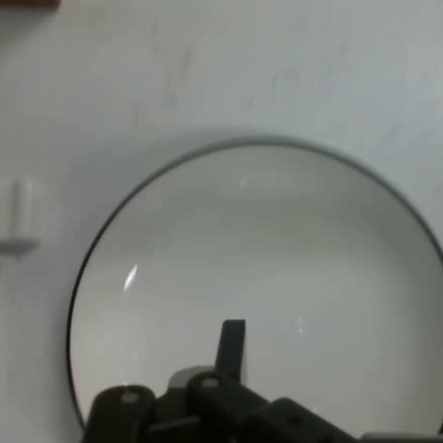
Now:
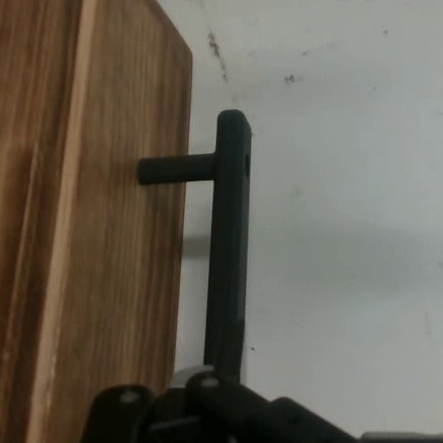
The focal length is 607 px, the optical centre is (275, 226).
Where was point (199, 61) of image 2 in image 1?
out of view
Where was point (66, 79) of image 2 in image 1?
out of view
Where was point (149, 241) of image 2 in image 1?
out of view
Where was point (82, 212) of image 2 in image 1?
out of view
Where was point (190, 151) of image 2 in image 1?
out of view
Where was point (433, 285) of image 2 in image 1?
out of view
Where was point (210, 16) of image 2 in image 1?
out of view
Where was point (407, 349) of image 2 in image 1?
out of view
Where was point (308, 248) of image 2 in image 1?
out of view
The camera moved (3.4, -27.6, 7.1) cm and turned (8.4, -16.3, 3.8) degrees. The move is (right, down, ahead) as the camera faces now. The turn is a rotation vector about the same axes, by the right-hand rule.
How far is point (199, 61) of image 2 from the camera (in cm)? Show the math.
In image 1: out of view, so can't triangulate
Estimated depth ≈ 40.3 cm
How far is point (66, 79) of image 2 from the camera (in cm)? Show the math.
In image 1: out of view, so can't triangulate
Estimated depth ≈ 25.6 cm
